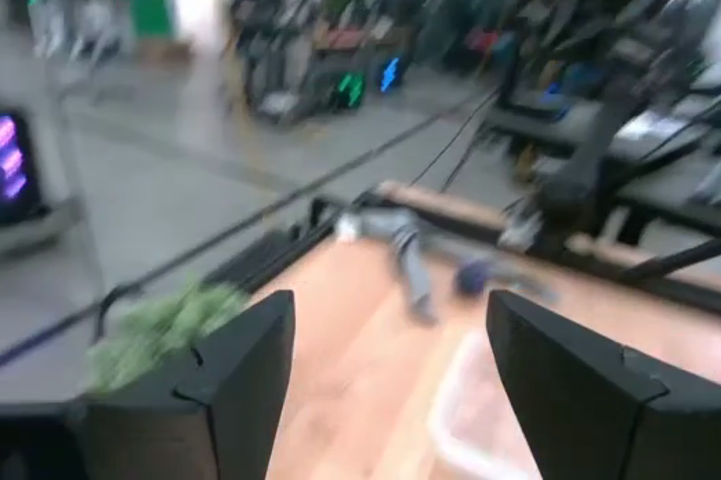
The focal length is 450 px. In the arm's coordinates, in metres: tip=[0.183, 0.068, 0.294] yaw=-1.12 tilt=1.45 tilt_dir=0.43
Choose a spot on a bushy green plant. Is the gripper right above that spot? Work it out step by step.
Bushy green plant: pixel (177, 319)
Spot straight below the gripper: below the picture
Offset right in the picture: about -0.131 m
Offset up in the picture: about 0.196 m
Picture right, in the arm's axes = (cos(yaw), sin(yaw)) = (cos(-1.12), sin(-1.12)) = (0.436, -0.900)
Picture up, in the arm's axes = (-sin(yaw), cos(yaw)) = (0.900, 0.436)
Move = offset right * picture right + offset up * picture up = -0.131 * (0.436, -0.900) + 0.196 * (0.900, 0.436) = (0.119, 0.203) m
Goal = tip + move = (0.183, 0.068) + (0.119, 0.203) = (0.302, 0.271) m
Length of the move = sqrt(0.119^2 + 0.203^2) = 0.235 m
Lined up (within 0.02 m)? 0.235 >= 0.02, so no
